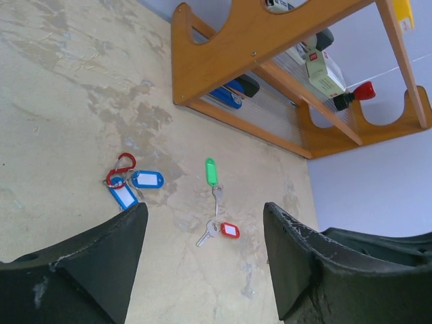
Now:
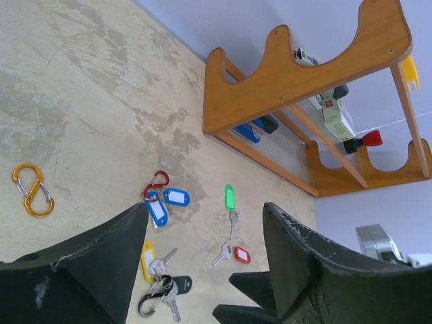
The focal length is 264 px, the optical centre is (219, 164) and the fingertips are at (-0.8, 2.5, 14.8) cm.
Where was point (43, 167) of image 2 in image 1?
out of view
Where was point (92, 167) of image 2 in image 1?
[37, 160]
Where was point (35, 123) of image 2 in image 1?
out of view
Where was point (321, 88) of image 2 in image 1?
[295, 39]
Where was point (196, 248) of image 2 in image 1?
[176, 231]
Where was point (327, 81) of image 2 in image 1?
[302, 29]
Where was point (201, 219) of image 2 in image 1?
[179, 199]
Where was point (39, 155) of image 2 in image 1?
out of view
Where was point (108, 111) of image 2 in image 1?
[50, 91]
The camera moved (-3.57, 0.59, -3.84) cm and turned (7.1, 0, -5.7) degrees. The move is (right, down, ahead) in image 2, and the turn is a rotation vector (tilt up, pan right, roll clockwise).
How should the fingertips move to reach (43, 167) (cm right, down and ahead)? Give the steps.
In image 1: out of view, so can't triangulate
Depth ≈ 25.3 cm
Right of the camera ≈ -17.1 cm
Down from the camera ≈ 0.3 cm
From the fingertips = (right, down, depth) - fingertips = (-17.1, 0.3, 25.3) - (-0.8, 2.5, 14.8) = (-16.3, -2.2, 10.5) cm
Between the fingers? no
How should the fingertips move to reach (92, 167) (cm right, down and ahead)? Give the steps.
In image 1: (37, 160)
Lens distortion: small
With the camera's turn undone = (37, 160) rotated by (-7.1, 0, 5.7) degrees = (36, 175)
Disparity in x = 36 - 92 = -56 px
Pixels from centre = 36 - 219 = -183 px
Depth = (focal length · move right - pixels from centre · move ahead) / disparity = (264 · (-3.57) - (-183) · (-3.84)) / (-56) = (-942.48 - 702.72) / (-56) = -1645.2 / (-56) = 29.4 cm
Right of the camera = (x - centre x) · depth / focal length = (92 - 219) · 29.4 / 264 = -14.1 cm
Down from the camera = (y - centre y) · depth / focal length = (167 - 164) · 29.4 / 264 = 0.3 cm
From the fingertips = (right, down, depth) - fingertips = (-14.1, 0.3, 29.4) - (-0.8, 2.5, 14.8) = (-13.3, -2.2, 14.6) cm
Between the fingers? no
